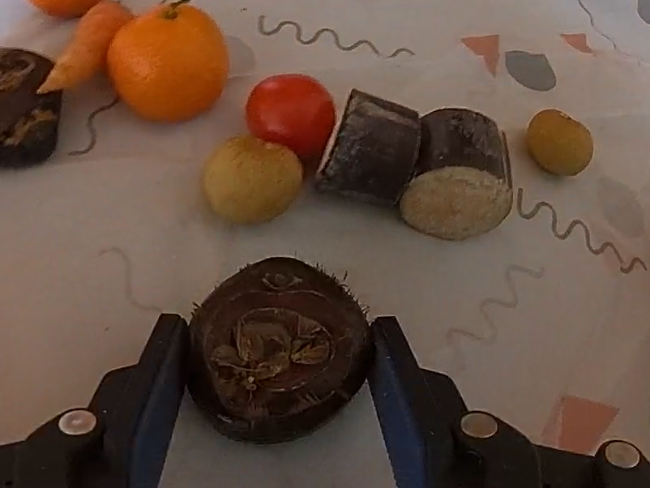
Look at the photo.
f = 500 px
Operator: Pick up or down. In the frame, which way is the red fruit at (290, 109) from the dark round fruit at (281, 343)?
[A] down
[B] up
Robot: [B] up
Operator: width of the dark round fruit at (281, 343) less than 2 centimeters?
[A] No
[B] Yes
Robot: [A] No
